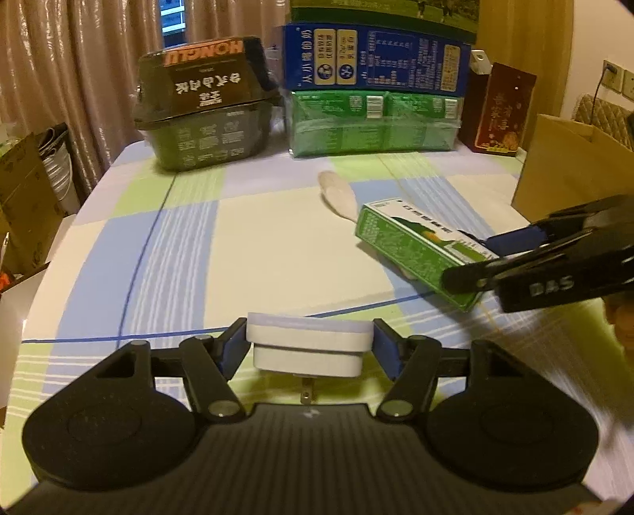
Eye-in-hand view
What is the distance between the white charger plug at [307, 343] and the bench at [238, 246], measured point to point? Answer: approximately 16.0 centimetres
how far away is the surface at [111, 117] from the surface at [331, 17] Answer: approximately 125.9 centimetres
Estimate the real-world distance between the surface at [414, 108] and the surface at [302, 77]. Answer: approximately 16.4 centimetres
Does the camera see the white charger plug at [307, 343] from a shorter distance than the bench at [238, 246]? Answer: yes
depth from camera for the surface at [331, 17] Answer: approximately 27.4 centimetres
